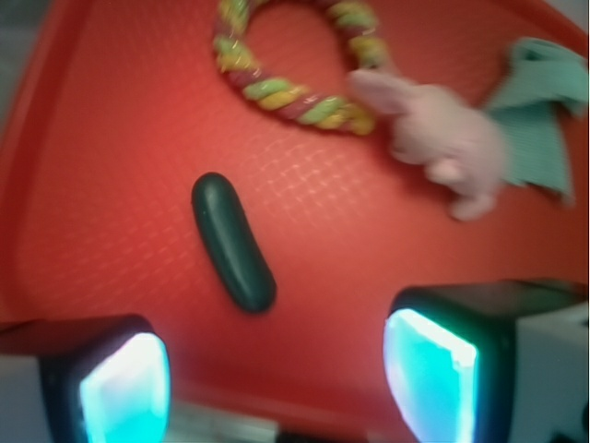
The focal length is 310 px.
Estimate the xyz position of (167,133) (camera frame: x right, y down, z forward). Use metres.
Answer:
(-0.062, -0.051, 0.165)

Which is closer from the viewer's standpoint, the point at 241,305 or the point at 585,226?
the point at 241,305

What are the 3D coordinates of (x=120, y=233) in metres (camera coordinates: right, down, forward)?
(-0.086, 0.004, 0.161)

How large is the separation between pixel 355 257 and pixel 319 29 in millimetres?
134

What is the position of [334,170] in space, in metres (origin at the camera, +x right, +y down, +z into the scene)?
(0.030, -0.031, 0.168)

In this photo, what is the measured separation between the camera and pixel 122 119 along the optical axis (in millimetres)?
165

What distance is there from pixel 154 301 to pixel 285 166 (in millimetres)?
101

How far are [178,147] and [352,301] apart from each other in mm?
127

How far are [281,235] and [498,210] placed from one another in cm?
13.0

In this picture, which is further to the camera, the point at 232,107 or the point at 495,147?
the point at 232,107

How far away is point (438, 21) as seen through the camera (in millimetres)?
180

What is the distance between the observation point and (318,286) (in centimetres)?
16.5

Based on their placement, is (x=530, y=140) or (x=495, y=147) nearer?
(x=495, y=147)

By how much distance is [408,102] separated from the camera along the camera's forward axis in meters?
0.134

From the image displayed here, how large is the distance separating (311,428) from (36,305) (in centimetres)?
16.0

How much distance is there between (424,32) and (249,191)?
147 mm

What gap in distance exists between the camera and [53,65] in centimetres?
15.9

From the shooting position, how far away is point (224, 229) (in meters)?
0.144

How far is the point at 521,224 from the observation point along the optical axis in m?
0.175

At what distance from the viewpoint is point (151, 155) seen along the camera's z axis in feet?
0.538

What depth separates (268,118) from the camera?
0.551 ft
